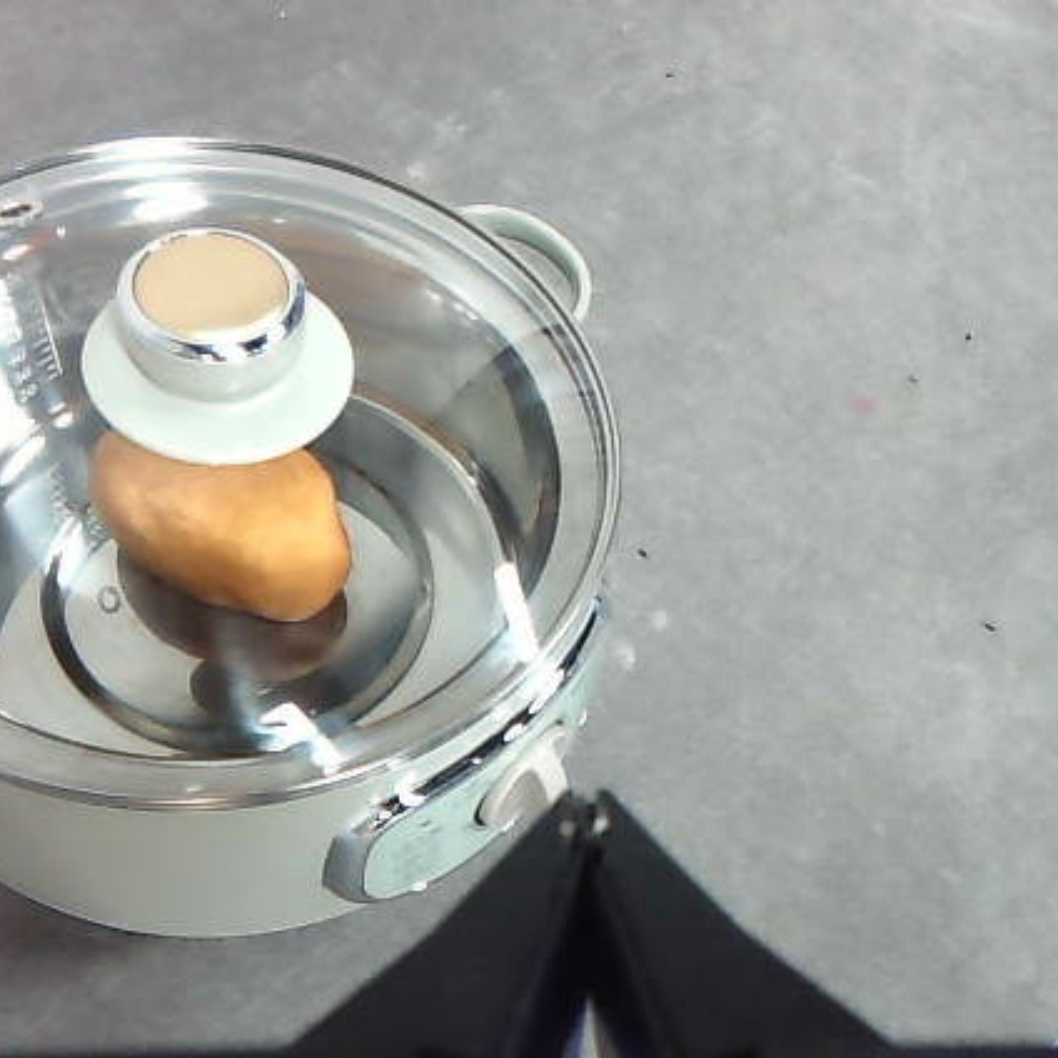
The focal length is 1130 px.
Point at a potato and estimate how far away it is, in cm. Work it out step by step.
Pixel: (248, 537)
Opposite edges: (101, 517), (347, 540)
Size in pixels = √((347 - 101)² + (540 - 517)²) = 247 px
Actual size ≈ 7.9 cm
Distance = focal length × actual size / size in pixels = 1130 × 7.9 / 247 = 36.1 cm
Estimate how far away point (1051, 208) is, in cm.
68.3
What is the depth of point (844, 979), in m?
0.432
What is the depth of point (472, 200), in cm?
59.7
